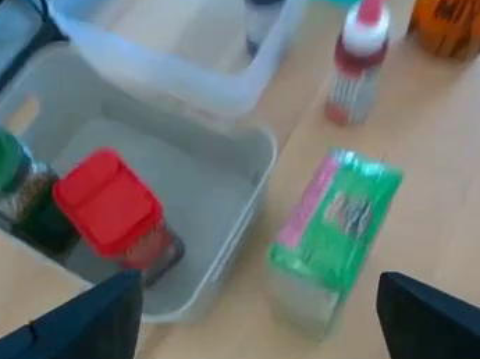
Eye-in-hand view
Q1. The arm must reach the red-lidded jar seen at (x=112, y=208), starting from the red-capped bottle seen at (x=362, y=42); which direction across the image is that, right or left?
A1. Left.

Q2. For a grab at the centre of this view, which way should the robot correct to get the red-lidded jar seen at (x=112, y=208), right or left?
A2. Left.

